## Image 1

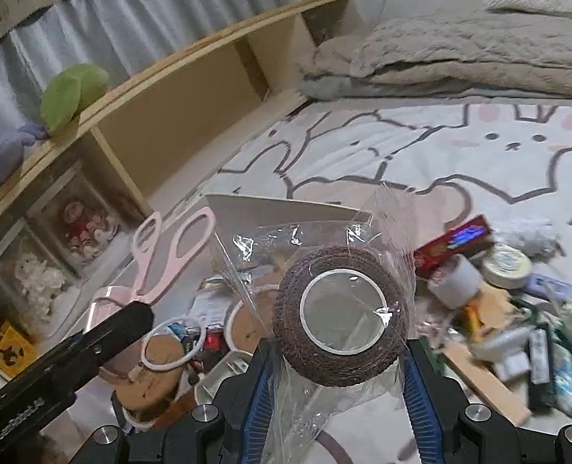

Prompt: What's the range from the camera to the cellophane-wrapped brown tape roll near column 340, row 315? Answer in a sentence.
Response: The cellophane-wrapped brown tape roll near column 340, row 315 lies at roughly 10.3 cm from the camera.

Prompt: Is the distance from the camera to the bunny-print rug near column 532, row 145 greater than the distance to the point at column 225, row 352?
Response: Yes.

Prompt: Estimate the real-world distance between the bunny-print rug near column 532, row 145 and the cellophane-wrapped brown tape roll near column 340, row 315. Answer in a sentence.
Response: The distance of the bunny-print rug near column 532, row 145 from the cellophane-wrapped brown tape roll near column 340, row 315 is about 51.9 cm.

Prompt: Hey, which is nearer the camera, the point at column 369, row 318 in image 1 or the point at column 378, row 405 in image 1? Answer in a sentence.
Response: Of the point at column 369, row 318 in image 1 and the point at column 378, row 405 in image 1, the lower depth value goes to the point at column 369, row 318 in image 1.

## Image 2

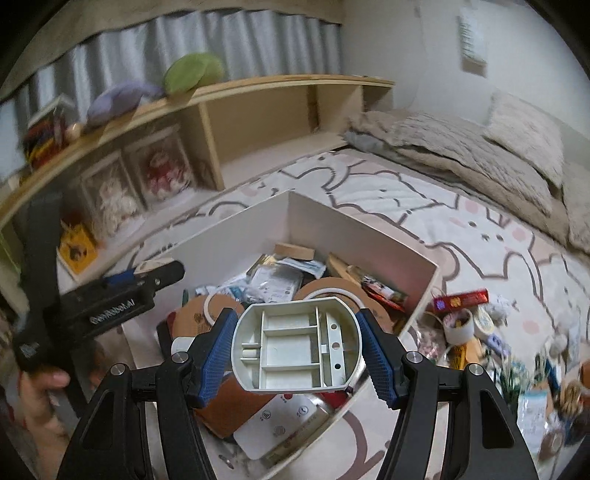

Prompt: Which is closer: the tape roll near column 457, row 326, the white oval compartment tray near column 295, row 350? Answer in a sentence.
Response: For the tape roll near column 457, row 326 versus the white oval compartment tray near column 295, row 350, closer to the camera is the white oval compartment tray.

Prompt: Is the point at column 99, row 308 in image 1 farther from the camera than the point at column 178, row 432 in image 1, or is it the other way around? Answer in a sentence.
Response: Checking the point at column 99, row 308 in image 1 against the point at column 178, row 432 in image 1, the farther from the camera turns out to be the point at column 99, row 308 in image 1.

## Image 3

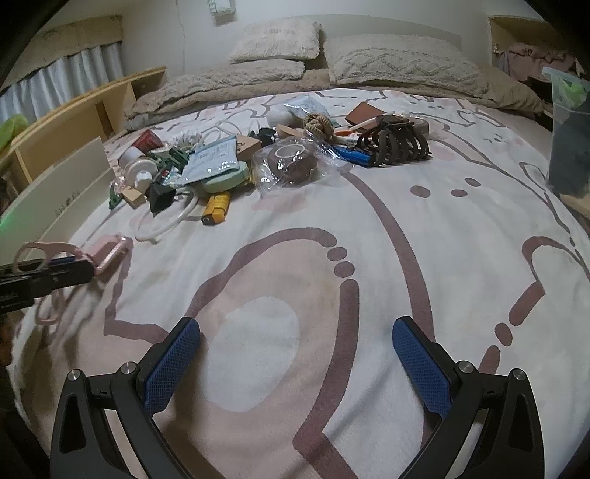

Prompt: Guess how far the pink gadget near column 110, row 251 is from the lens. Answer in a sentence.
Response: The distance between the lens and the pink gadget near column 110, row 251 is 15.7 cm.

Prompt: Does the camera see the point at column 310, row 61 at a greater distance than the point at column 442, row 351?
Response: Yes.

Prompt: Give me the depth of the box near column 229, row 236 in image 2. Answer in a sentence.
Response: The estimated depth of the box near column 229, row 236 in image 2 from the camera is 32.1 cm.

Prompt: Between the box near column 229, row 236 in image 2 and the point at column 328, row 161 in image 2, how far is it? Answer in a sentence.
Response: Measured in 3D, the distance from the point at column 328, row 161 in image 2 to the box near column 229, row 236 in image 2 is 52.5 cm.

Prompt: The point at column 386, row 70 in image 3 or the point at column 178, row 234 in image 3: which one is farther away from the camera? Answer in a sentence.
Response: For the point at column 386, row 70 in image 3 versus the point at column 178, row 234 in image 3, the deeper object is the point at column 386, row 70 in image 3.

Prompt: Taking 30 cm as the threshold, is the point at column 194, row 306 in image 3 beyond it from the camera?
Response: No.

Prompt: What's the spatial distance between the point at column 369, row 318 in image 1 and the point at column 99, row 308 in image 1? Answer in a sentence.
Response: The vector from the point at column 369, row 318 in image 1 to the point at column 99, row 308 in image 1 has a length of 15.7 cm.

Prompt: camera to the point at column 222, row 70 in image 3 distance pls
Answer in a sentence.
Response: From where the picture was taken, the point at column 222, row 70 in image 3 is about 65.9 cm away.

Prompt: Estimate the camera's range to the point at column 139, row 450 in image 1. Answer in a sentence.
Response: From where the picture was taken, the point at column 139, row 450 in image 1 is about 6.4 cm away.

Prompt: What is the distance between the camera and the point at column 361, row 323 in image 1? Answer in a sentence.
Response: The point at column 361, row 323 in image 1 has a depth from the camera of 10.1 cm.

